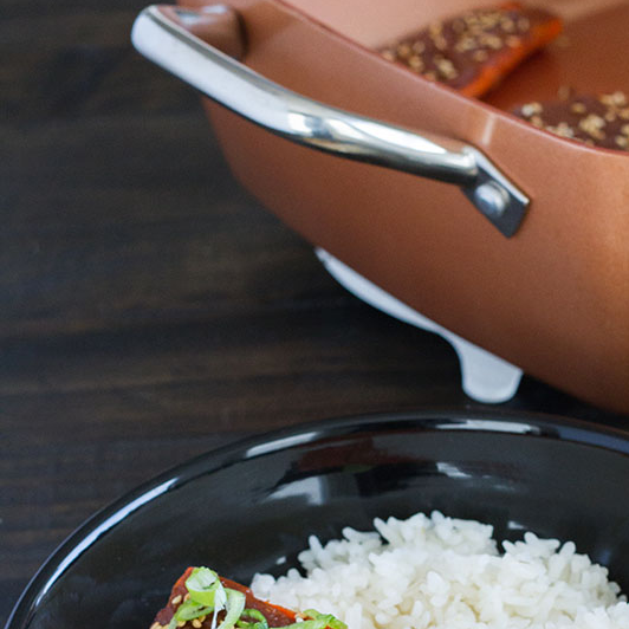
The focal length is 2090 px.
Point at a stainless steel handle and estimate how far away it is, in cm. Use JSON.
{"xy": [310, 116], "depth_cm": 52.6}
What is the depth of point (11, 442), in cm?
63.2
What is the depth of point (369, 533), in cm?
54.3
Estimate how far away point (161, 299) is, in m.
0.69
